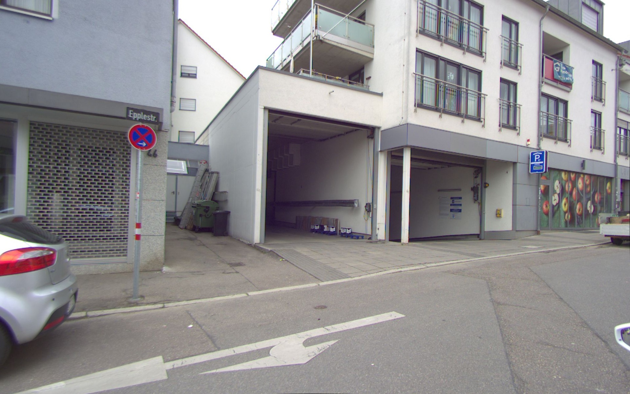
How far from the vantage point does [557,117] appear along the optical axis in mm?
17400

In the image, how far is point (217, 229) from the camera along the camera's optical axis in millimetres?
13621

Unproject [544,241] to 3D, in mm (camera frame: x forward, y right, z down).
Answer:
(12884, 9038, 1614)

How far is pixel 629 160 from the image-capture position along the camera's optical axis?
21.5 metres

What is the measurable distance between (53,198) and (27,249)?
4.01m

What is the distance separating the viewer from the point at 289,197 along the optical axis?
2138 cm

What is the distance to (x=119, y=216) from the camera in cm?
821

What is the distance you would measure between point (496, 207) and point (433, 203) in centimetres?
405

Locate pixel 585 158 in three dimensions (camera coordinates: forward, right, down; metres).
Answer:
(18.60, 15.41, -2.28)

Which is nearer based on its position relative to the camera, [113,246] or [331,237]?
[113,246]

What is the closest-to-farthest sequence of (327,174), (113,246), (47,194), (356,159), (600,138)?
1. (47,194)
2. (113,246)
3. (356,159)
4. (327,174)
5. (600,138)

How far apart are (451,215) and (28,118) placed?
18.0 metres

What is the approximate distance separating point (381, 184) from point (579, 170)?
13324mm

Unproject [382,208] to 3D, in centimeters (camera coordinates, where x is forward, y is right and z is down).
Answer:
(1351, 273, 36)

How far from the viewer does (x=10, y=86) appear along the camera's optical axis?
5184mm

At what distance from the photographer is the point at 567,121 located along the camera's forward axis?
17.7 m

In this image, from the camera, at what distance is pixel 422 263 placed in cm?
804

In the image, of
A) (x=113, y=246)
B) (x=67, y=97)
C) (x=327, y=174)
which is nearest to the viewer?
(x=67, y=97)

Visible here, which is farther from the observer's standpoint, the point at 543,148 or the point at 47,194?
the point at 543,148

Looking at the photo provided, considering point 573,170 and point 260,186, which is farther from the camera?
point 573,170

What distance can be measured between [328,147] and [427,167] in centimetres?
686

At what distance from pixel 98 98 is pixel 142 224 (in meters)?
2.61

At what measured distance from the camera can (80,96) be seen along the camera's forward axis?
5.62 m
